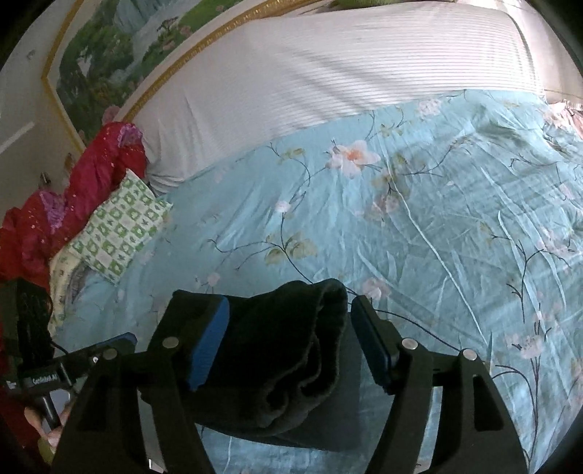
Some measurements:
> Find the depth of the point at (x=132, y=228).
Roughly 23.2 inches from the viewpoint.
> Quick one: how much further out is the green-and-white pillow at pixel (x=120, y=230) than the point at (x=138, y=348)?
Roughly 11.2 inches.
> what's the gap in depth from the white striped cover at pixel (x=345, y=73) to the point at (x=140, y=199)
It's 8.5 inches deeper.
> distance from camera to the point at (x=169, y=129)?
Depth: 22.6 inches.
